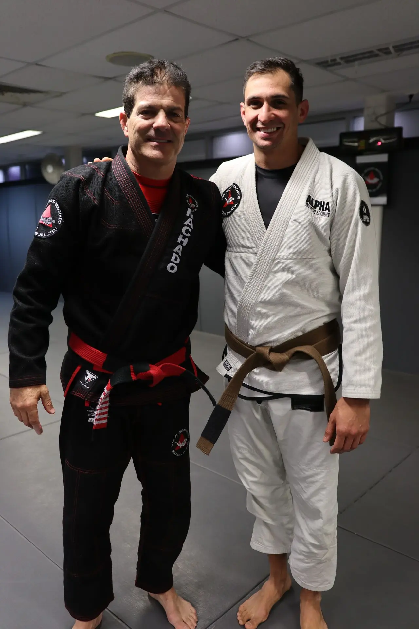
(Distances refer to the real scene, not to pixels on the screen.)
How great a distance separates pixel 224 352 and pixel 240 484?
3.37 ft

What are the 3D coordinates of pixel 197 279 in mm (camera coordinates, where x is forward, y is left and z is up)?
(1473, 35, 104)

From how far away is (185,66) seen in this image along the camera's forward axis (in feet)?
10.2

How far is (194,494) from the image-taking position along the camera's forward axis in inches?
91.1

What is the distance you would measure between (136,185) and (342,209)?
55 centimetres

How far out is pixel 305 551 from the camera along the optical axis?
146cm

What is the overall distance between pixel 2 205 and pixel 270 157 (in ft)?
27.8

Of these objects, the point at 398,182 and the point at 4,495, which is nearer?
the point at 4,495

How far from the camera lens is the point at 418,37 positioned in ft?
8.54

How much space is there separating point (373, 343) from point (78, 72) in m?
2.86

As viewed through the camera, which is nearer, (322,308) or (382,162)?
(322,308)

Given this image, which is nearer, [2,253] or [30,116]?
[30,116]

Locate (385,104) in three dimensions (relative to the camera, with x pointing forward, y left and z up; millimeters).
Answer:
(3857, -1380, 1650)

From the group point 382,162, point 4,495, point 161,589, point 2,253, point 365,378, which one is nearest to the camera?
point 365,378

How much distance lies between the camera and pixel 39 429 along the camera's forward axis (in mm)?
1377

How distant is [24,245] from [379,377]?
8.23m

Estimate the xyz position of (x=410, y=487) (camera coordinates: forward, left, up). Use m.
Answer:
(2.36, -0.97, -0.83)

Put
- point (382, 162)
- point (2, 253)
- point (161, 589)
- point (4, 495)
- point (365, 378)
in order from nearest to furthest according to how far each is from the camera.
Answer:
point (365, 378) < point (161, 589) < point (4, 495) < point (382, 162) < point (2, 253)

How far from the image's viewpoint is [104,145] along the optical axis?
652 centimetres

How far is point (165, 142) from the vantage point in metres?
1.27

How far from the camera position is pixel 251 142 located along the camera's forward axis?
522cm

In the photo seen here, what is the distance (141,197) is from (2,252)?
28.4 feet

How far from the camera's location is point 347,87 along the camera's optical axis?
3621 mm
